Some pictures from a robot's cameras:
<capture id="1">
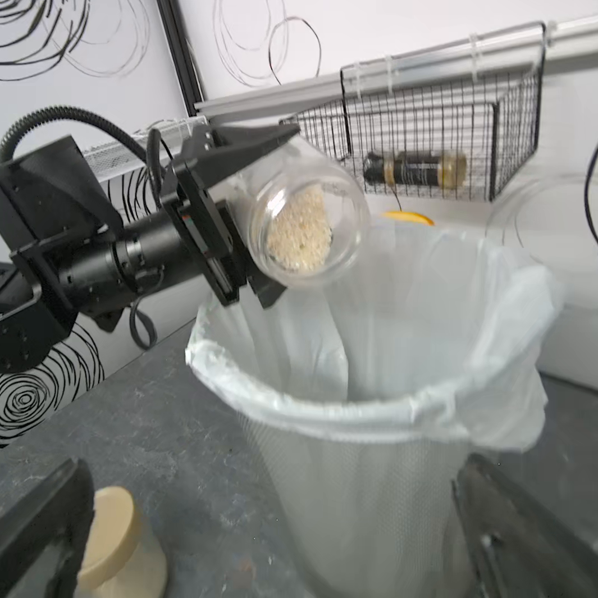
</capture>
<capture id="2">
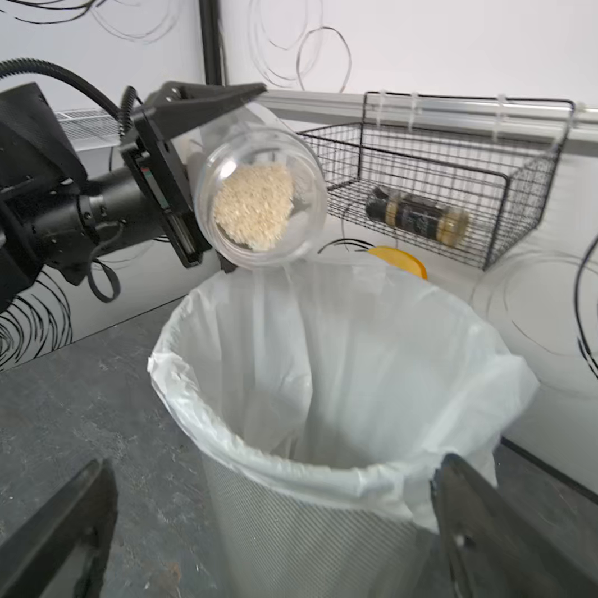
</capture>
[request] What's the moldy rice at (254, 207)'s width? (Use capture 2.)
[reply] 44 millimeters
